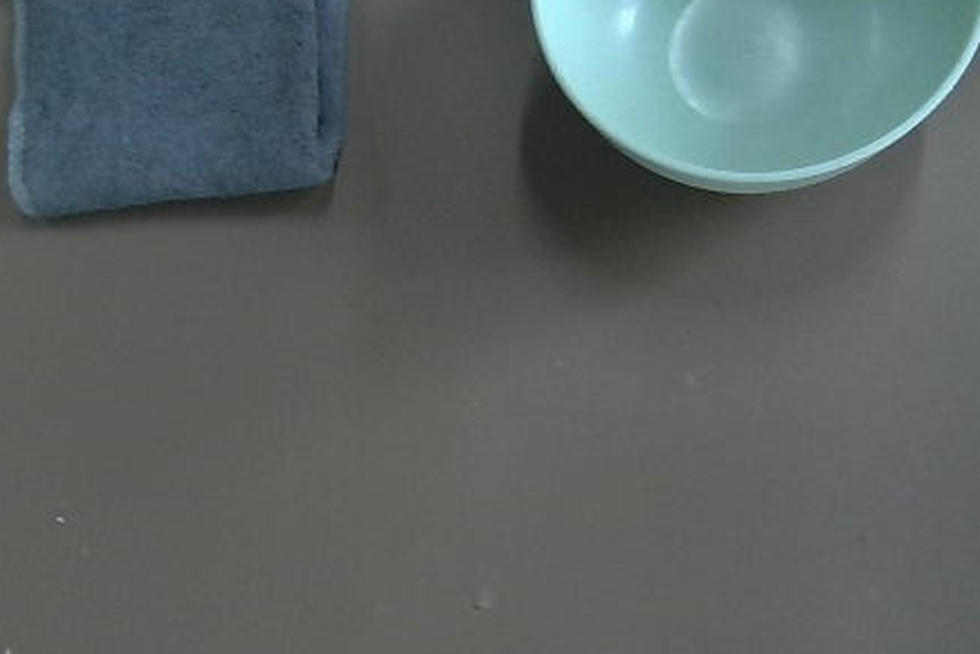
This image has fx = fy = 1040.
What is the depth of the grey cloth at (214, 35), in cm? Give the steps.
Real span ~ 13.2 cm
Edge pixels: (14, 58), (345, 21)
Span in pixels = sqrt((345 - 14)**2 + (58 - 21)**2) = 333 px
Depth = focal length * real span / span in pixels = 1040 * 13.2 / 333 = 41.2 cm
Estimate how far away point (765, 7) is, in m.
0.358
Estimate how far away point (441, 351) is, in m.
0.363
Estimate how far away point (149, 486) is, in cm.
37.2
